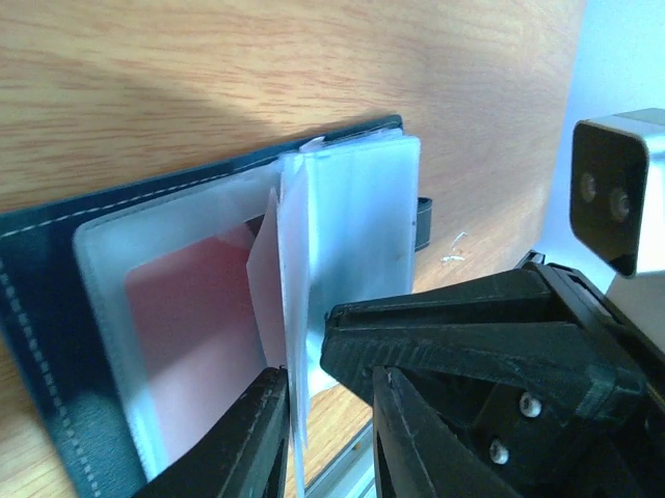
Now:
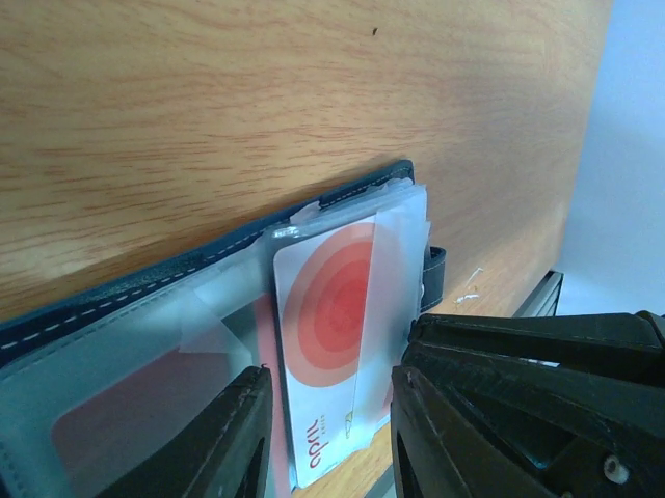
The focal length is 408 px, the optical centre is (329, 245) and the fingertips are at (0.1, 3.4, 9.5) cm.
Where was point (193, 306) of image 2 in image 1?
[225, 205]
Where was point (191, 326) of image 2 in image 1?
[224, 220]
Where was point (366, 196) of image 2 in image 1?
[362, 137]
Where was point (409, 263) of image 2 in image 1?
[402, 202]
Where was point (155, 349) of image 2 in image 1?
[198, 232]
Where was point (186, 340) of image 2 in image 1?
[221, 231]
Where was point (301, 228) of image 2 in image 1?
[310, 155]
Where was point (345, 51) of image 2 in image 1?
[344, 9]
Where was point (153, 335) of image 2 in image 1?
[196, 221]
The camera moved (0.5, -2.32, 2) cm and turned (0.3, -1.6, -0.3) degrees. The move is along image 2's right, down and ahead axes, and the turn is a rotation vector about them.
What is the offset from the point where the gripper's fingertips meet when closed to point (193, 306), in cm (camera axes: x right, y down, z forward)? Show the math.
In image 1: (225, 205)
Lens distortion: small
With the camera's turn undone = (225, 205) rotated by (-0.3, 1.6, 0.3) degrees = (237, 207)
Parallax in y = 207 - 306 = -99 px
Pixels from centre = 207 - 245 = -38 px
Depth = (focal length · move down - pixels from centre · move ahead) / parallax = (408 · (-2.32) - (-38) · 2) / (-99) = (-946.56 - (-76)) / (-99) = -870.56 / (-99) = 8.8 cm
Right of the camera = (x - centre x) · depth / focal length = (193 - 329) · 8.8 / 408 = -2.9 cm
Down from the camera = (y - centre y) · depth / focal length = (306 - 245) · 8.8 / 408 = 1.3 cm
Offset = (right, down, depth) - fingertips = (-2.9, 1.3, 8.8) - (0.1, 3.4, 9.5) = (-3.0, -2.1, -0.7) cm
Is that point where the fingertips would close? no
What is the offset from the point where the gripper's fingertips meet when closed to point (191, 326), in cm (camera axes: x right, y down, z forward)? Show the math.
In image 1: (224, 220)
Lens distortion: small
With the camera's turn undone = (224, 220) rotated by (-0.3, 1.6, 0.3) degrees = (236, 222)
Parallax in y = 222 - 326 = -104 px
Pixels from centre = 222 - 245 = -23 px
Depth = (focal length · move down - pixels from centre · move ahead) / parallax = (408 · (-2.32) - (-23) · 2) / (-104) = (-946.56 - (-46)) / (-104) = -900.56 / (-104) = 8.7 cm
Right of the camera = (x - centre x) · depth / focal length = (191 - 329) · 8.7 / 408 = -2.9 cm
Down from the camera = (y - centre y) · depth / focal length = (326 - 245) · 8.7 / 408 = 1.7 cm
Offset = (right, down, depth) - fingertips = (-2.9, 1.7, 8.7) - (0.1, 3.4, 9.5) = (-3.0, -1.7, -0.8) cm
Is that point where the fingertips would close? no
